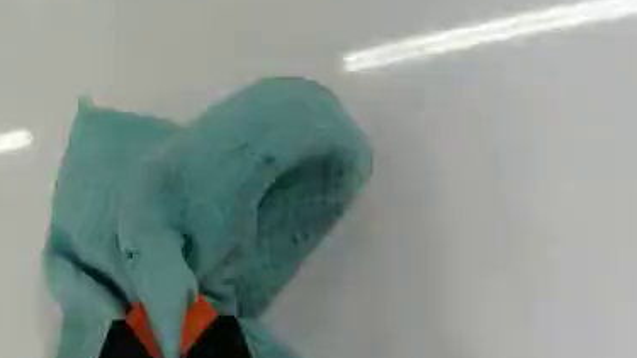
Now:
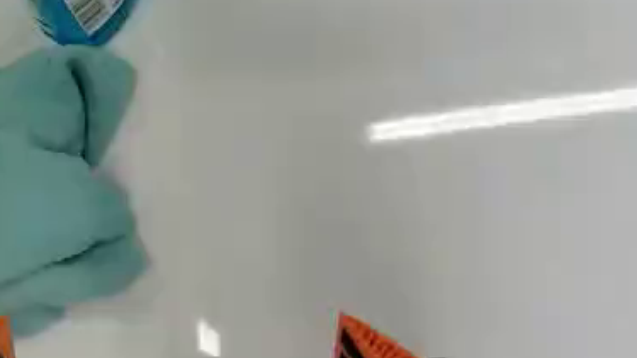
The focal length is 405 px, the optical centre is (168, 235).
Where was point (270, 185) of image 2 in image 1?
[169, 8]
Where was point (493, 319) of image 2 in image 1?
[419, 127]
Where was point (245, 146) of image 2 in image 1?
out of view
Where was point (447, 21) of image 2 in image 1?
out of view
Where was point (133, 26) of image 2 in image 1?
out of view
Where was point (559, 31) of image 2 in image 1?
out of view
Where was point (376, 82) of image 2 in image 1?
out of view
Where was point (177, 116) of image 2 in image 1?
out of view
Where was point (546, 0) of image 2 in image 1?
out of view
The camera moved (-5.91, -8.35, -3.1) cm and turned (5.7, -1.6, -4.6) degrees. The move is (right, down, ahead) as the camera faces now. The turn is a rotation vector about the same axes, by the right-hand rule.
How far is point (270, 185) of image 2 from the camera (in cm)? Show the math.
Match in image 1: (169, 8)
Lens distortion: small
With the camera's turn undone = (169, 8) rotated by (-5.7, 1.6, 4.6) degrees = (196, 59)
Parallax in y = 59 − 185 = -126 px
Pixels from centre = 59 − 235 = -176 px
Depth = (focal length × move down − pixels from centre × move ahead) ÷ parallax = (405 × (-8.35) − (-176) × (-3.1)) ÷ (-126) = (-3381.75 − 545.6) ÷ (-126) = -3927.35 ÷ (-126) = 31.2 cm
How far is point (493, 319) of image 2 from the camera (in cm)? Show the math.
Match in image 1: (419, 127)
Lens distortion: small
With the camera's turn undone = (419, 127) rotated by (-5.7, 1.6, 4.6) degrees = (436, 188)
Parallax in y = 188 − 319 = -131 px
Pixels from centre = 188 − 235 = -47 px
Depth = (focal length × move down − pixels from centre × move ahead) ÷ parallax = (405 × (-8.35) − (-47) × (-3.1)) ÷ (-131) = (-3381.75 − 145.7) ÷ (-131) = -3527.45 ÷ (-131) = 26.9 cm
